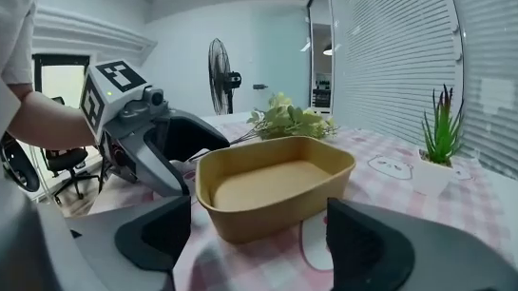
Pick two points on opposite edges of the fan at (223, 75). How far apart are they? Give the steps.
Real size ≈ 29.2 cm
Endpoints: (209, 77), (240, 74)
Size in pixels = √((240 - 209)² + (77 - 74)²) = 31 px
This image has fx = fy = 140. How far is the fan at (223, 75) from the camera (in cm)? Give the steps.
Depth = focal length · real size / size in pixels = 140 · 29.2 / 31 = 131.9 cm
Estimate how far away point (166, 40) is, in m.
2.208
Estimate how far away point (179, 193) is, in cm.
11.5
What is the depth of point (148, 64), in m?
2.363
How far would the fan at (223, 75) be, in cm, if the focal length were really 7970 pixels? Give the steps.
Depth = focal length · real size / size in pixels = 7970 · 29.2 / 31 = 7507.2 cm
